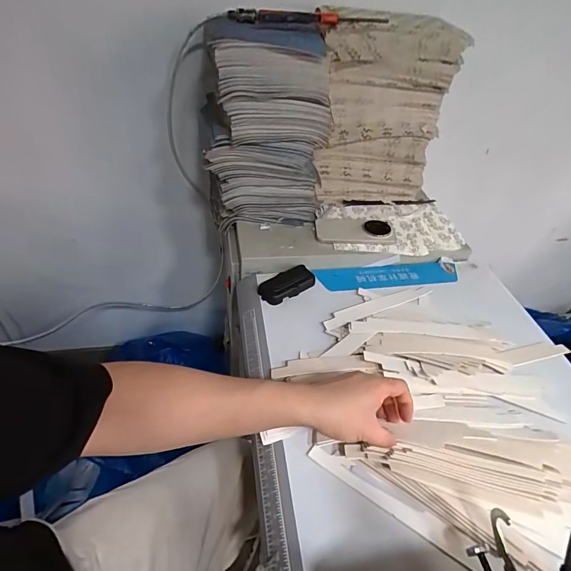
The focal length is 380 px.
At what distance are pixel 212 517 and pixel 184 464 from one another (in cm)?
9.3

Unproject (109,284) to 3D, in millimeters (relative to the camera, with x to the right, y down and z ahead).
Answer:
(-533, -2, 1149)

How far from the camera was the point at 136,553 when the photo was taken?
1.496 ft

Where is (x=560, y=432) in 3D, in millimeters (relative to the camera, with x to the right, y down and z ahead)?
(367, 196, 505)

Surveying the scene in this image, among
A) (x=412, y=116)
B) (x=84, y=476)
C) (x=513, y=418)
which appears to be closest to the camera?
(x=513, y=418)

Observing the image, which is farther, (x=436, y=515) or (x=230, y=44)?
(x=230, y=44)

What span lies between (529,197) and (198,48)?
3.752 feet

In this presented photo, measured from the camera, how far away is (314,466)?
477 millimetres

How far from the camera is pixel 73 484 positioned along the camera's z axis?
1.021 meters

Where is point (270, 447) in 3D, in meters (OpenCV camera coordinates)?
(-0.020, 0.209, 0.489)

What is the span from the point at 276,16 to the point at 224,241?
0.560m

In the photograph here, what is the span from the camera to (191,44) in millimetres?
745

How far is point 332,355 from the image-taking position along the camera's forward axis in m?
0.586

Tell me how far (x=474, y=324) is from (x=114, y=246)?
0.943m

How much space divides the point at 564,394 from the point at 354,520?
37.5cm

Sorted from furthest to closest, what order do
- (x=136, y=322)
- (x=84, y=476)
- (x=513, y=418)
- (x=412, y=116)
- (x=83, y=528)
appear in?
1. (x=136, y=322)
2. (x=84, y=476)
3. (x=412, y=116)
4. (x=513, y=418)
5. (x=83, y=528)

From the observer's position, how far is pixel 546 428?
52.2 cm

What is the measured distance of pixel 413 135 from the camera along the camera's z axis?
787 mm

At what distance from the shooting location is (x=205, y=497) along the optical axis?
1.703 feet

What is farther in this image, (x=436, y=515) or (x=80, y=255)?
(x=80, y=255)

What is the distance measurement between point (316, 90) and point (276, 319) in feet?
1.278

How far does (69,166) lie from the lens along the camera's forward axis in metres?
0.935

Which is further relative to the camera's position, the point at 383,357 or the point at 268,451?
the point at 383,357
